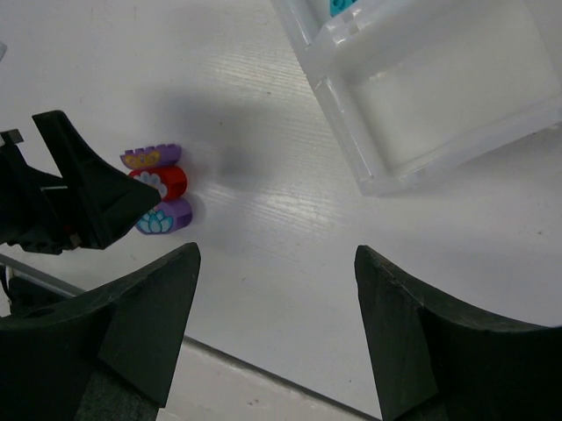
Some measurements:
Query: Is the spot at pixel (126, 394) more distant from the camera than 2 inches? Write 1 for yes and 0 for no.
Result: 1
Query: The tray near (351, 153) vs the spot at pixel (155, 396): is the first one farther from the camera? Write 1 for yes and 0 for no.
Result: 1
Query: Now find how far the spot at pixel (423, 132) is from the tray near (351, 153). In inches, please. No need to be exact. Write numbers in words.
Result: Three inches.
